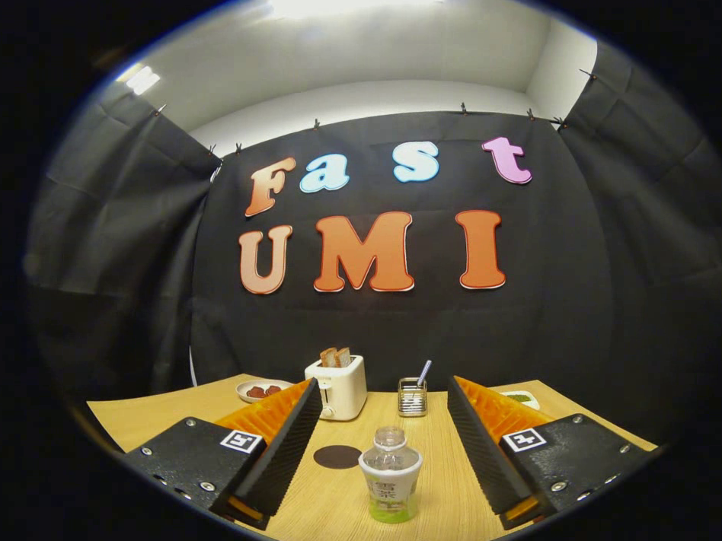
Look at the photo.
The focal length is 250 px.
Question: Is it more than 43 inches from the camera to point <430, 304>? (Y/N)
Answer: N

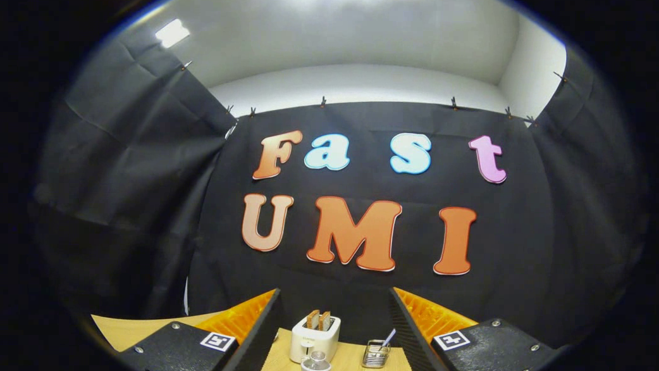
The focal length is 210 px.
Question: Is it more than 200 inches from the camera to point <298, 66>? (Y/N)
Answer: N

